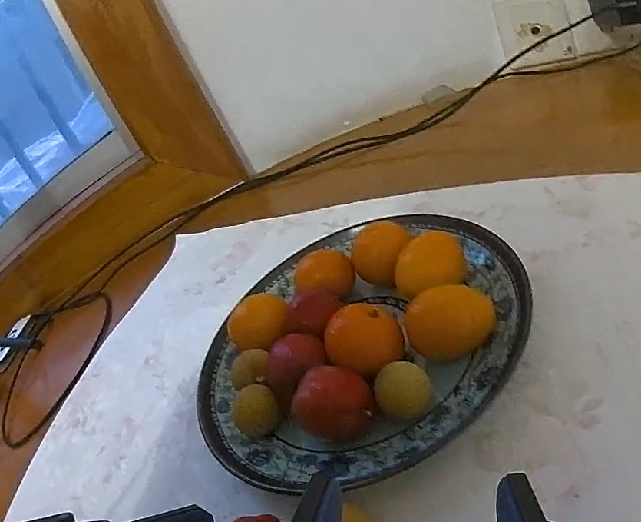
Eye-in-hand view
Does the point at [251, 393] appear deeper in the image than the point at [365, 1]? Return a boolean.
false
does the point at [199, 355] sit further than 0.2 metres away from the lens
Return a boolean.
true
What's the camera depth reading for the point at [625, 1]?
0.382 metres
Which of the point at [173, 465] or the point at [358, 20] is the shorter distance from the camera?
the point at [173, 465]
How far is the point at [154, 467] from me, looking through this camera?
0.243 metres
Q: distance between the point at [625, 1] and the point at [154, 467]?
0.594 metres
